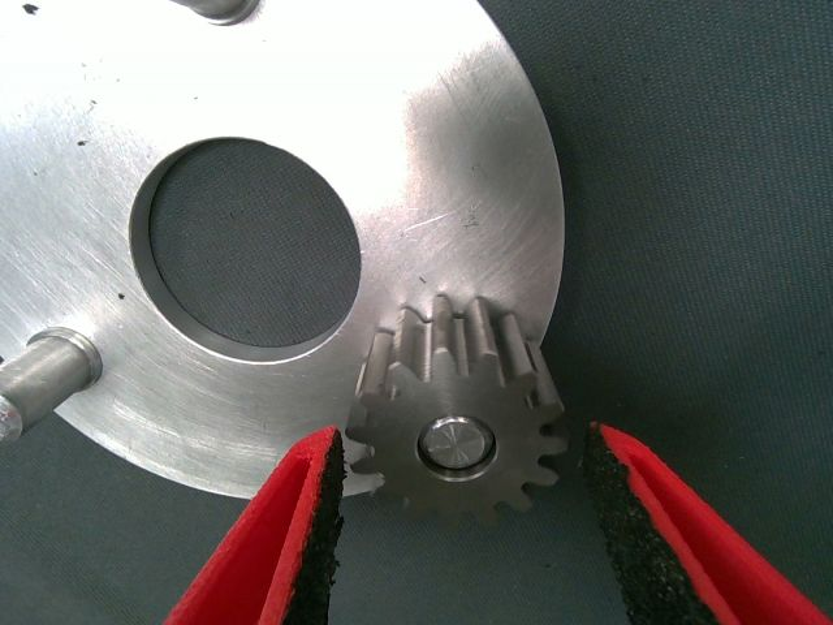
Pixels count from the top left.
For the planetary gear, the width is 37 millimeters.
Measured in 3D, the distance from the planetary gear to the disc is 49 millimeters.
